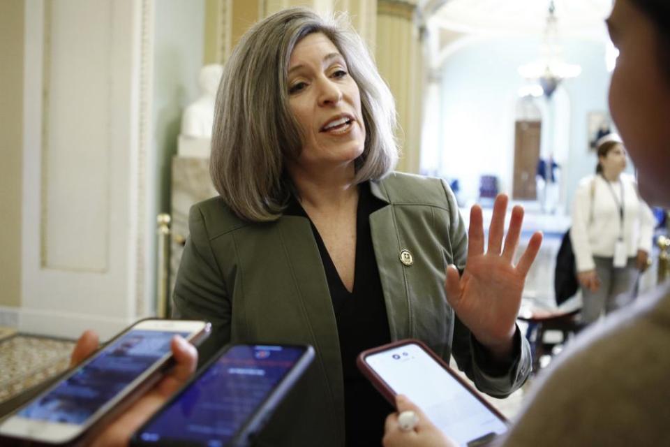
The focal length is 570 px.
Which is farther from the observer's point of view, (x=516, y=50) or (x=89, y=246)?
(x=516, y=50)

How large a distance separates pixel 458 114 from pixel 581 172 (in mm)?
3889

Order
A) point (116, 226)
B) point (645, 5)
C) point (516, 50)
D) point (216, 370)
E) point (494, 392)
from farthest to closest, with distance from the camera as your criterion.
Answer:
point (516, 50), point (116, 226), point (494, 392), point (216, 370), point (645, 5)

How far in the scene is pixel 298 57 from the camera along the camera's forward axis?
1.35 meters

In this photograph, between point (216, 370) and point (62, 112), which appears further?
point (62, 112)

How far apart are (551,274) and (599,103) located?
8940mm

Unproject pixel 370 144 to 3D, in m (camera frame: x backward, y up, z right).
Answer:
(-1.45, 0.20, 0.09)

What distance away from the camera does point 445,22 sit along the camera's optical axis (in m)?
14.4

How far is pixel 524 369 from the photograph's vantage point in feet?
4.02

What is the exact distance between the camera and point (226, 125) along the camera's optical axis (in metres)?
1.39

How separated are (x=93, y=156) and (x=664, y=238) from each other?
14.7 feet

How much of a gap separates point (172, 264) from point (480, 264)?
420 centimetres

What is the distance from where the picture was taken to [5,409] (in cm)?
140

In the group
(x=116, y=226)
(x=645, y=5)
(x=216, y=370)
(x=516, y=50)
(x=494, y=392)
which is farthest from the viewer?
(x=516, y=50)

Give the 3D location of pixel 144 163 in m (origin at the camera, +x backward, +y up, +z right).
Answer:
(-4.76, 0.50, -1.58)

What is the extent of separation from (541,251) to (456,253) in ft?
33.0

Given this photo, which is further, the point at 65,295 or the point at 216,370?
the point at 65,295

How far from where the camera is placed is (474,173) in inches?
687

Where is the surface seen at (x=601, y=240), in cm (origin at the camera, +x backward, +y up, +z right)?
(-414, -12, 192)

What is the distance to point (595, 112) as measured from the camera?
15.6 metres

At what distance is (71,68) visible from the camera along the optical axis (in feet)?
15.6

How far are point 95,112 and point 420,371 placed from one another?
4464mm

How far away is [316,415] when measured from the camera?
1.18 metres
